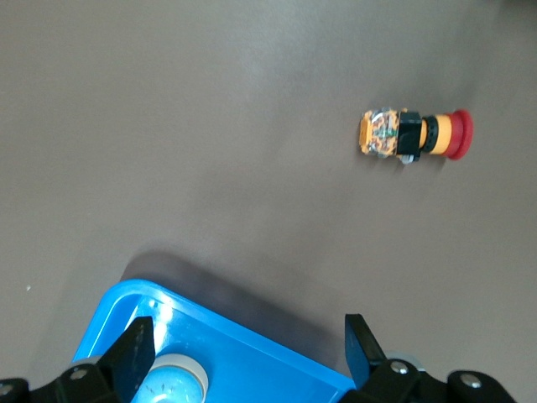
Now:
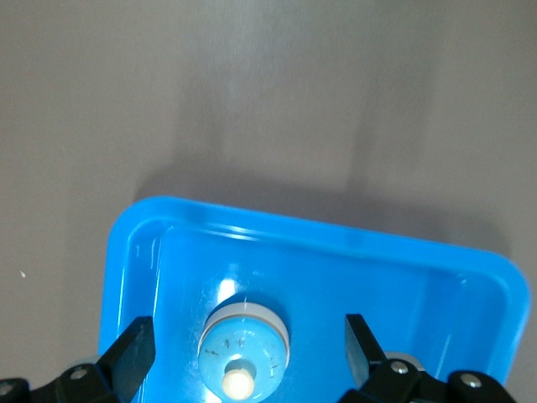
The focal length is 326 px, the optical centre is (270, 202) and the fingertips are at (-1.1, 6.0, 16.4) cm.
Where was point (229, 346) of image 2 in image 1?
[164, 389]
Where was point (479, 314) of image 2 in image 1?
out of view
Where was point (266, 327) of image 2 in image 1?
[193, 380]
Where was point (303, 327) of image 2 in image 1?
[220, 382]
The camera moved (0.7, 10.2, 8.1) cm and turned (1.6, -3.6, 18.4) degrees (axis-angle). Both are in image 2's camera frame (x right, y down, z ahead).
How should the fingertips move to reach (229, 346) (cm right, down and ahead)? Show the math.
Same point in image 1: (164, 389)
Lens distortion: small
With the camera's turn undone = (164, 389) rotated by (-1.6, 3.6, -18.4) degrees = (250, 420)
Disparity in y = 420 - 346 = 74 px
Pixels from centre = 420 - 202 = 218 px
Depth = (focal length * move down - pixels from centre * move ahead) / disparity = (326 * 10.2 - 218 * 8.1) / 74 = (3325.2 - 1765.8) / 74 = 1559.4 / 74 = 21.1 cm
Right of the camera = (x - centre x) * depth / focal length = (229 - 270) * 21.1 / 326 = -2.7 cm
Down from the camera = (y - centre y) * depth / focal length = (346 - 202) * 21.1 / 326 = 9.3 cm
From the fingertips = (right, down, depth) - fingertips = (-2.7, 9.3, 21.1) - (-1.1, 6.0, 16.4) = (-1.6, 3.3, 4.7) cm
If I closed now, would that point be between the fingertips? no
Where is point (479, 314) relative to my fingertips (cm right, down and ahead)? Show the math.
Same point in image 1: out of view, so can't triangulate
Estimated depth ≈ 21.8 cm
Right of the camera ≈ 14.2 cm
Down from the camera ≈ 7.6 cm
From the fingertips = (right, down, depth) - fingertips = (14.2, 7.6, 21.8) - (-1.1, 6.0, 16.4) = (15.3, 1.6, 5.4) cm
If I closed now, would that point be between the fingertips? no
